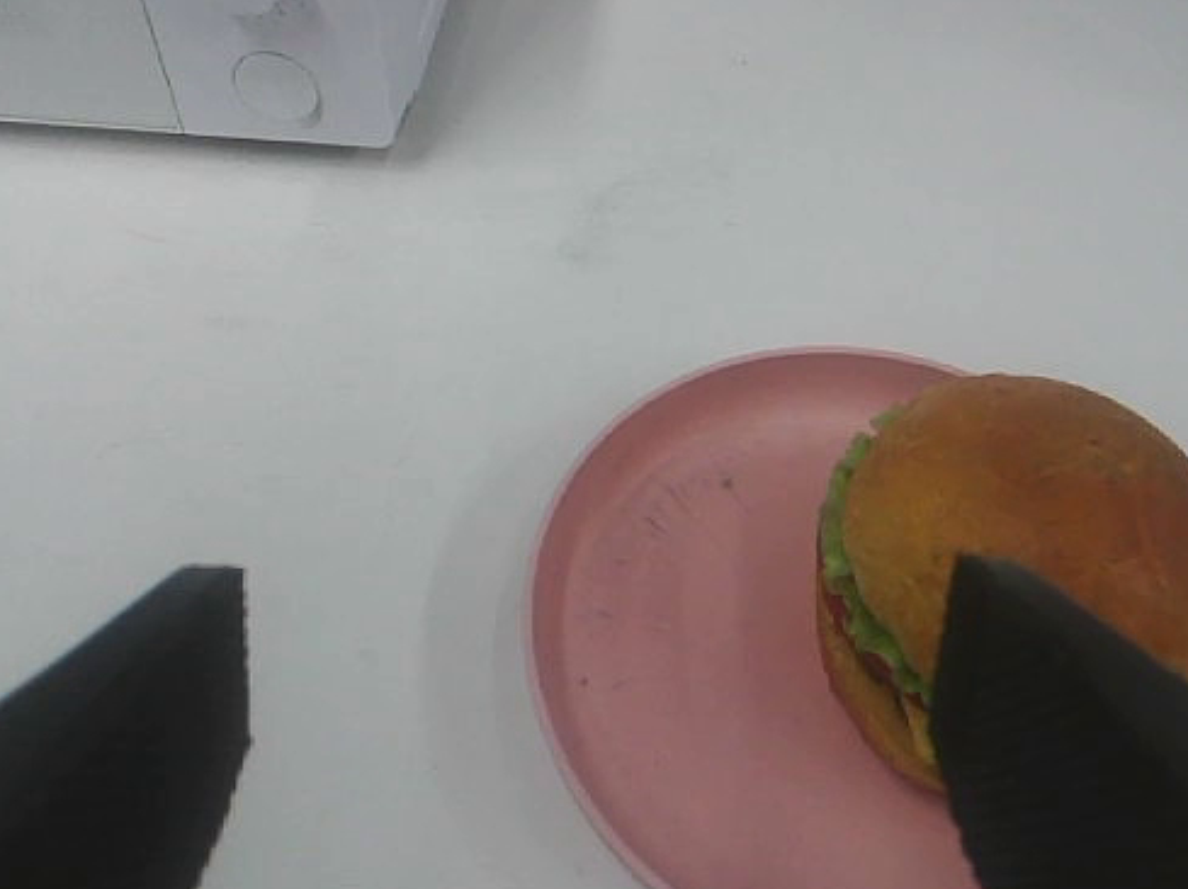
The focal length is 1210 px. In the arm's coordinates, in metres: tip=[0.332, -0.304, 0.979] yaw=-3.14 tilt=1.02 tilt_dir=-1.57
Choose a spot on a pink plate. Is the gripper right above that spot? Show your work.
Pink plate: pixel (664, 625)
Spot straight below the gripper: below the picture
Error right in the picture: about 0.031 m
Error up in the picture: about 0.118 m
Picture right, in the arm's axes = (cos(yaw), sin(yaw)) = (cos(-3.14), sin(-3.14)) = (-1.000, -0.002)
Picture up, in the arm's axes = (-sin(yaw), cos(yaw)) = (0.002, -1.000)
Move = error right * picture right + error up * picture up = 0.031 * (-1.000, -0.002) + 0.118 * (0.002, -1.000) = (-0.031, -0.118) m
Target = tip + move = (0.332, -0.304) + (-0.031, -0.118) = (0.301, -0.422) m
Length of the move = sqrt((-0.031)^2 + (-0.118)^2) = 0.122 m
Lined up (within 0.02 m)? 0.122 >= 0.02, so no
